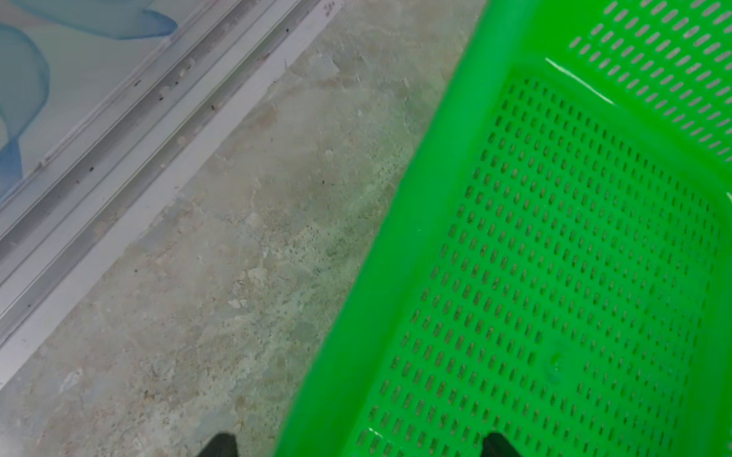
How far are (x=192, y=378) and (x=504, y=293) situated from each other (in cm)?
15.8

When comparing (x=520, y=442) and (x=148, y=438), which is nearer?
(x=148, y=438)

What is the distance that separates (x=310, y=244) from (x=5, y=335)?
0.441 feet

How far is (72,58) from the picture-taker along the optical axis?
18.0cm

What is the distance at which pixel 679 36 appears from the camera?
8.16 inches

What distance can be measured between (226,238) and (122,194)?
2.05 inches

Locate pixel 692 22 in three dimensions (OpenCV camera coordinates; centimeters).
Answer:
(16.1, -9.6, 20.0)

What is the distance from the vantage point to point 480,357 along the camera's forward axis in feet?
0.688

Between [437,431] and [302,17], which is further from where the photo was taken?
[302,17]

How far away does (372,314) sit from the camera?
0.103 metres

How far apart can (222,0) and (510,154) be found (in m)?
0.184

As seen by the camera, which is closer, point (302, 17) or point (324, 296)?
point (324, 296)

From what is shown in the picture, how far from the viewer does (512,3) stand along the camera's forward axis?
0.128m

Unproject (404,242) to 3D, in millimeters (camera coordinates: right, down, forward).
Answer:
(10, 3, 109)

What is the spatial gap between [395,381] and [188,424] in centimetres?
9.4

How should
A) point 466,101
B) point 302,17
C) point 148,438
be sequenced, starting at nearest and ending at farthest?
1. point 466,101
2. point 148,438
3. point 302,17

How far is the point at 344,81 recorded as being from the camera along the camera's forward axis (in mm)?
221

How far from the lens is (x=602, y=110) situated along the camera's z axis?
24.7 cm

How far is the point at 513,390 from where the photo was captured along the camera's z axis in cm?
20.8

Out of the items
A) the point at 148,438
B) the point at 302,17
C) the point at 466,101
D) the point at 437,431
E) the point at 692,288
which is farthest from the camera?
the point at 692,288

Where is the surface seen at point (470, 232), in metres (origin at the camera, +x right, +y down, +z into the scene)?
(0.055, 0.002, 0.216)

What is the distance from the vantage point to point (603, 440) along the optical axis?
0.217 metres

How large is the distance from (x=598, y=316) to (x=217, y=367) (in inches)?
7.86
